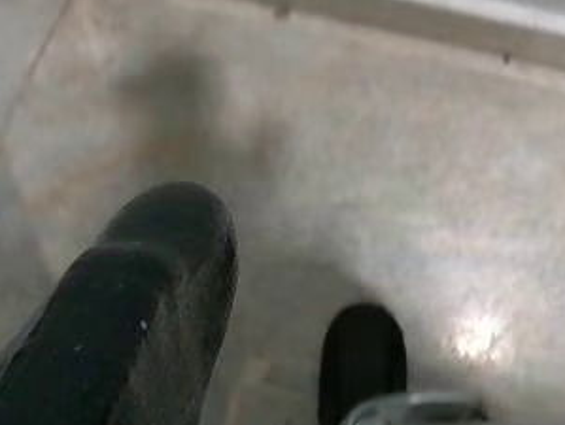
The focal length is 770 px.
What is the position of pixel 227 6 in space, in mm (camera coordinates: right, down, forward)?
(-49, -185, 689)

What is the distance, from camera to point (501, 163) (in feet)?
2.145

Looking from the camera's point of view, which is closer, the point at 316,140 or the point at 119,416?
the point at 119,416

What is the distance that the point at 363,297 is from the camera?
660mm

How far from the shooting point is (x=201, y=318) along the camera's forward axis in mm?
88

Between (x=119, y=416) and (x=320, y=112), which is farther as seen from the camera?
(x=320, y=112)

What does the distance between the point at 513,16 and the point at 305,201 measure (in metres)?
0.233

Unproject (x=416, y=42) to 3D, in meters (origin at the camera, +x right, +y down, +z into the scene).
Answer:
(0.118, -0.151, 0.667)

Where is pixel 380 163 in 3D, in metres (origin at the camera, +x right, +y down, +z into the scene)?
(0.086, -0.043, 0.665)

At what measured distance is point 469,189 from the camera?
2.152ft

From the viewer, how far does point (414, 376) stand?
0.652m

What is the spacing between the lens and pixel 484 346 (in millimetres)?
648

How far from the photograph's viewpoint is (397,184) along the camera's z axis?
26.09 inches

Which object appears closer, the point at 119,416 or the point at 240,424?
the point at 119,416

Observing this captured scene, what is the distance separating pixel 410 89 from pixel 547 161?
5.28 inches

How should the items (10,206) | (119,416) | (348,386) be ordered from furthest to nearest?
(10,206)
(348,386)
(119,416)

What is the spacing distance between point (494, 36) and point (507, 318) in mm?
238

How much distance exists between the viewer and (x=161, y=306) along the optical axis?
0.073 m

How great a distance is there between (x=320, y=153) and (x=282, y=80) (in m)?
0.074

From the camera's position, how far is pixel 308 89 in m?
0.676

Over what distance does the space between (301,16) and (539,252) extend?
294 millimetres

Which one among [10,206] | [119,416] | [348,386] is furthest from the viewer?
[10,206]

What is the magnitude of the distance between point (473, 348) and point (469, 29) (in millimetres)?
268
